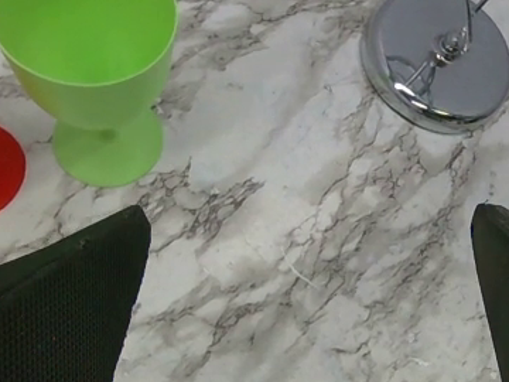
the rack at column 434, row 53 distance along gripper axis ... 30 centimeters.
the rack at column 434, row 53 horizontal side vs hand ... Right.
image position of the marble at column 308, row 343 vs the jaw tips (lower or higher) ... Lower.
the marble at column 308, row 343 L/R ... Left.
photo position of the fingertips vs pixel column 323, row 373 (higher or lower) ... Higher.
